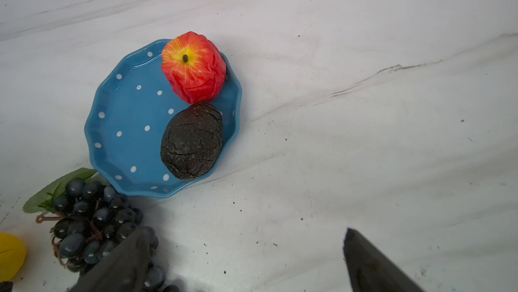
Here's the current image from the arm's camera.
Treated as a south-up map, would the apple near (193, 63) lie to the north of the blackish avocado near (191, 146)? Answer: no
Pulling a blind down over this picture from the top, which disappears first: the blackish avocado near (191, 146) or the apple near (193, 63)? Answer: the apple
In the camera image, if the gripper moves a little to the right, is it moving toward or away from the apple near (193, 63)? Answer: away from
